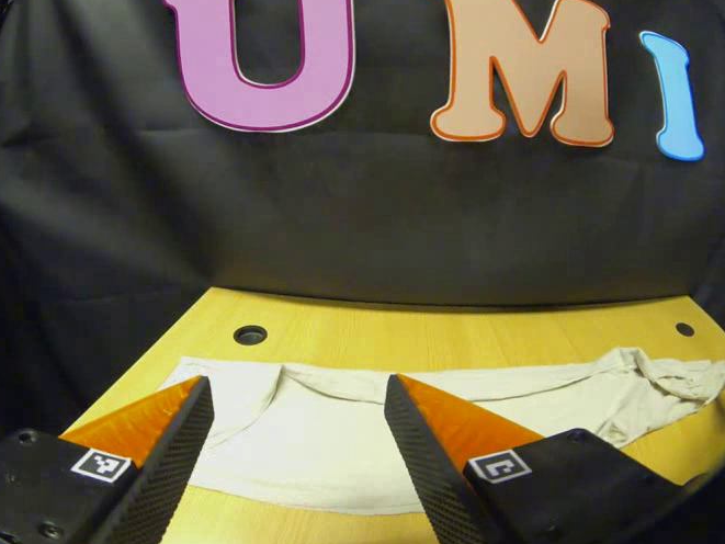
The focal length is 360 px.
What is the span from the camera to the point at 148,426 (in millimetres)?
90

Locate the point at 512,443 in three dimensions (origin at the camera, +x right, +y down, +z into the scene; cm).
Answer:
(5.0, 6.3, 9.2)

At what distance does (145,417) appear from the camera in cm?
9.5

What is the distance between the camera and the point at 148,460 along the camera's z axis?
7.3 centimetres

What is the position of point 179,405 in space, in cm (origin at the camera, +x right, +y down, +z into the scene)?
(-6.4, 5.8, 10.8)

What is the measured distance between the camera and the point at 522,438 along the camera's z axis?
0.094 m

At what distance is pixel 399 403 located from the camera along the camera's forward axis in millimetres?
133

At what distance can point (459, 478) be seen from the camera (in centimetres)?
7.9

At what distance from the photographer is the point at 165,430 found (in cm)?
9.0

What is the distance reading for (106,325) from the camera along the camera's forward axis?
0.427 m

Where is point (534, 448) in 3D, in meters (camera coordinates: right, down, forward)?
(0.052, 0.058, 0.081)

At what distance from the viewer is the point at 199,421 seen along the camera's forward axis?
11.4cm
